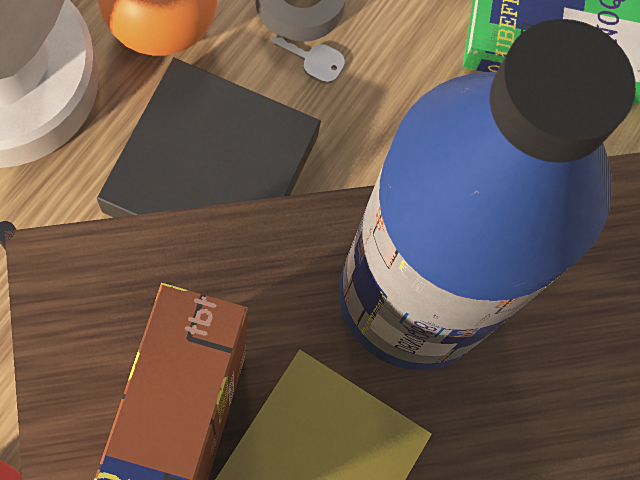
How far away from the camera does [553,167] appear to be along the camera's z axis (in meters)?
0.232

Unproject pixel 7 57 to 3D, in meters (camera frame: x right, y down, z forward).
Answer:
(-0.162, -0.094, 0.500)

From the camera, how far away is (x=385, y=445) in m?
0.326

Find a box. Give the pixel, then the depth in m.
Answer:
[207, 147], 0.598 m

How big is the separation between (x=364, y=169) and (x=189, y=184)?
0.117 meters

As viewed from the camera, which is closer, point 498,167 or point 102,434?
point 498,167

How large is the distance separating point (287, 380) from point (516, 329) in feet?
0.376

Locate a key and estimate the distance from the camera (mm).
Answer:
[316,60], 649 mm

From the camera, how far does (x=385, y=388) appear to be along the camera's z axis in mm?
386

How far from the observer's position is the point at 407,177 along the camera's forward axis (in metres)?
0.261

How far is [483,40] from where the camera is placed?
2.095 ft

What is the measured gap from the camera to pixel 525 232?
9.74 inches

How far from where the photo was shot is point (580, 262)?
40.9cm

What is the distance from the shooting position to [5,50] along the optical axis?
49.5 cm

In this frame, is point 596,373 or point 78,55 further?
point 78,55

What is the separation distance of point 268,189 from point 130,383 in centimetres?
31.1

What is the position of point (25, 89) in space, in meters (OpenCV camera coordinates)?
(-0.178, -0.091, 0.584)

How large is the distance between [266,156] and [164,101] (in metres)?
0.073

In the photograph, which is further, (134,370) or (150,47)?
(150,47)
